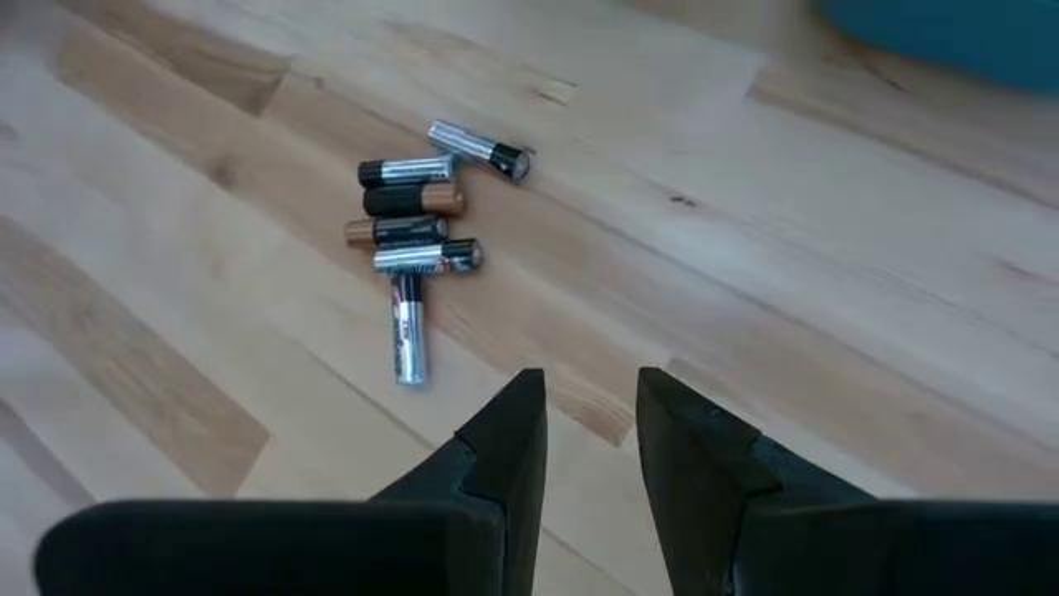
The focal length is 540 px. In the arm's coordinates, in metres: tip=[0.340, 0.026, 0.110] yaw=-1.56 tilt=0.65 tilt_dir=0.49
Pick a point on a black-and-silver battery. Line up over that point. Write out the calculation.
Black-and-silver battery: at (457, 141)
Going straight down, the gripper lands at: (657, 405)
Gap right in the image: about -0.084 m
Gap up in the image: about 0.119 m
Image right, in the arm's axes = (cos(yaw), sin(yaw)) = (cos(-1.56), sin(-1.56)) = (0.011, -1.000)
Image up, in the arm's axes = (-sin(yaw), cos(yaw)) = (1.000, 0.011)
Move = gap right * image right + gap up * image up = -0.084 * (0.011, -1.000) + 0.119 * (1.000, 0.011) = (0.118, 0.085) m
New position = tip + move = (0.340, 0.026) + (0.118, 0.085) = (0.458, 0.111) m
Distance to move = sqrt(0.118^2 + 0.085^2) = 0.145 m
Already lined up (within 0.02 m)? 0.145 >= 0.02, so no
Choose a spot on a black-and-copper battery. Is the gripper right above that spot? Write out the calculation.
Black-and-copper battery: at (417, 230)
Going straight down, the gripper lands at: (657, 405)
Gap right in the image: about -0.101 m
Gap up in the image: about 0.077 m
Image right, in the arm's axes = (cos(yaw), sin(yaw)) = (cos(-1.56), sin(-1.56)) = (0.011, -1.000)
Image up, in the arm's axes = (-sin(yaw), cos(yaw)) = (1.000, 0.011)
Move = gap right * image right + gap up * image up = -0.101 * (0.011, -1.000) + 0.077 * (1.000, 0.011) = (0.076, 0.102) m
New position = tip + move = (0.340, 0.026) + (0.076, 0.102) = (0.416, 0.128) m
Distance to move = sqrt(0.076^2 + 0.102^2) = 0.127 m
Lined up (within 0.02 m)? 0.127 >= 0.02, so no
